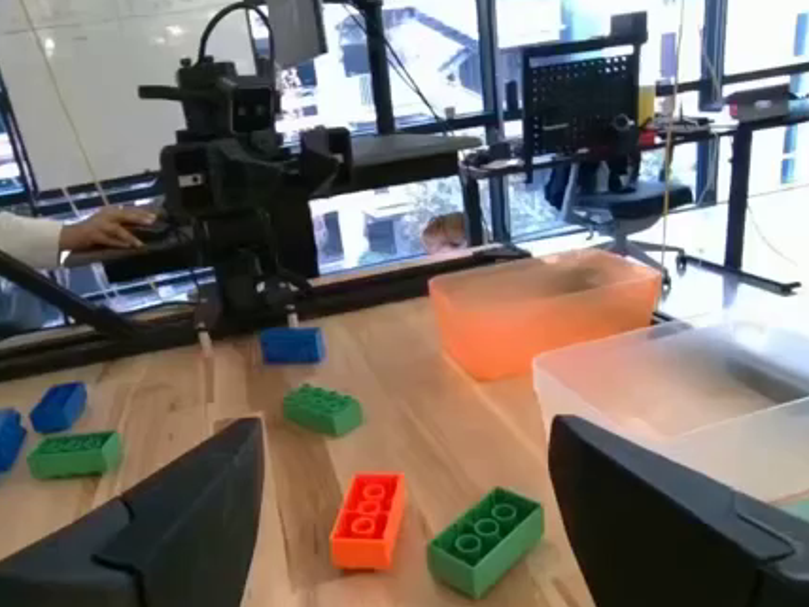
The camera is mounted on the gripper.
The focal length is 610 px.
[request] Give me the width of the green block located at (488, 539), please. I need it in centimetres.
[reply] 4 centimetres.
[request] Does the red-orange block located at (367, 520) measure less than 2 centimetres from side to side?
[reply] No.
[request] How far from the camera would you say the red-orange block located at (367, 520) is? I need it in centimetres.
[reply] 35 centimetres.
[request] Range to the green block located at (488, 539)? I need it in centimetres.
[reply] 32 centimetres.
